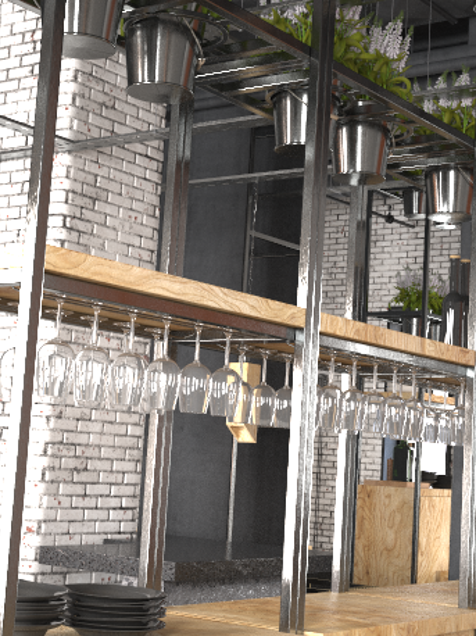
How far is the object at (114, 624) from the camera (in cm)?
347.1
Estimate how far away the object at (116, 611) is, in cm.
347.8
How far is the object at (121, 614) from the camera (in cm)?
347.4
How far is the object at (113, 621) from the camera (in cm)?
347.4
